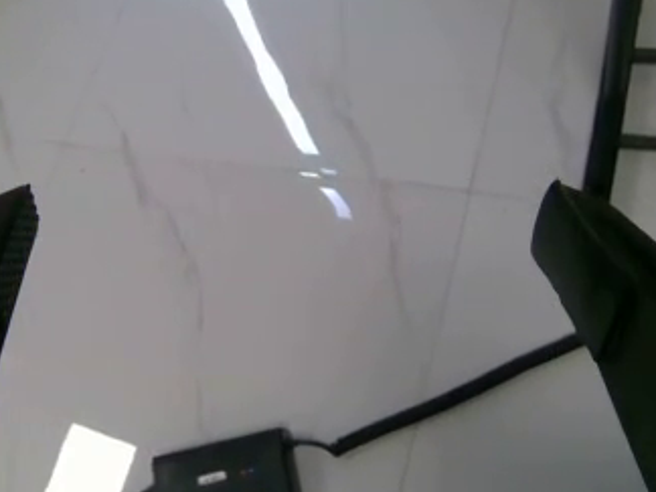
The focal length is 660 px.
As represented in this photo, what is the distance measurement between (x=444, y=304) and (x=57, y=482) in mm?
677

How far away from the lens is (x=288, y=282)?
1062 millimetres

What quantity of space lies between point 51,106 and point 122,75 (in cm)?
17.5

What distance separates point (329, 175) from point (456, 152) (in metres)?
0.20

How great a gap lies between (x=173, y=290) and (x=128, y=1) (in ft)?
2.28

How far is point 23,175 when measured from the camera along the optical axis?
1.25 m

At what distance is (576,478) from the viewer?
0.87 m

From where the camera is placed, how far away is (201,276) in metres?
1.11

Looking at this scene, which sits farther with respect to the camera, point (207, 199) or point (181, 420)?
point (207, 199)

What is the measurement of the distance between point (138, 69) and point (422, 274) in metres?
0.72

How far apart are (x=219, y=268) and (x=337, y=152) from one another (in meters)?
0.28

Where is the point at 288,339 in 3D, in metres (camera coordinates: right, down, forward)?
(-0.063, 0.143, 1.028)

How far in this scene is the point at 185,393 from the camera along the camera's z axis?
1.04 m

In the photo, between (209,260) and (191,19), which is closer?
(209,260)

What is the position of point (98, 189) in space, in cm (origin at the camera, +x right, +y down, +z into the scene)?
(-44.4, -11.0, 123.1)

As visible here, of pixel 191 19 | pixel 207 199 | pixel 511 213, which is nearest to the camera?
pixel 511 213

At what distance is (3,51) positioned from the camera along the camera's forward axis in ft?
4.73

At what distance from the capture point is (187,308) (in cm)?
109.1

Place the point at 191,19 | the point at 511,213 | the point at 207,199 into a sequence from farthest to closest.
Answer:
the point at 191,19 > the point at 207,199 > the point at 511,213

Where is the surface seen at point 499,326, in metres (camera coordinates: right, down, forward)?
(0.231, 0.111, 0.958)

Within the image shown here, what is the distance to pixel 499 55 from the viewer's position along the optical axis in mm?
1104

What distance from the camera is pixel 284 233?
3.595ft

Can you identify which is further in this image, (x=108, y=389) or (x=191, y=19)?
(x=191, y=19)
